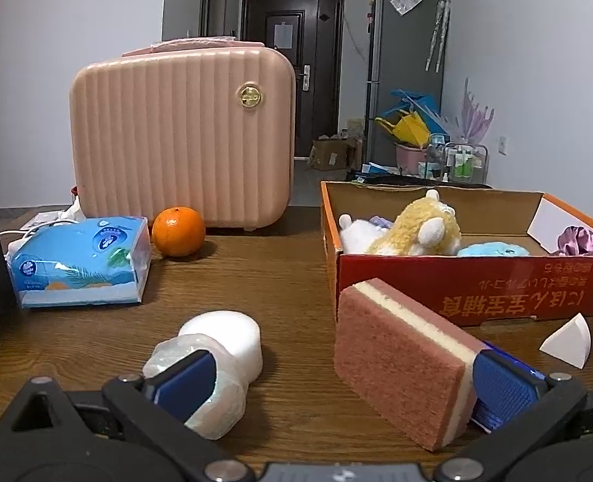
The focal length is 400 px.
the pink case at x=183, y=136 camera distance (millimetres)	473
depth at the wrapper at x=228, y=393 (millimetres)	203
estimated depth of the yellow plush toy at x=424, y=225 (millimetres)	302
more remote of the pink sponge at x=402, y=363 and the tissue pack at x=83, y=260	tissue pack
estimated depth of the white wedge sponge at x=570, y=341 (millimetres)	262
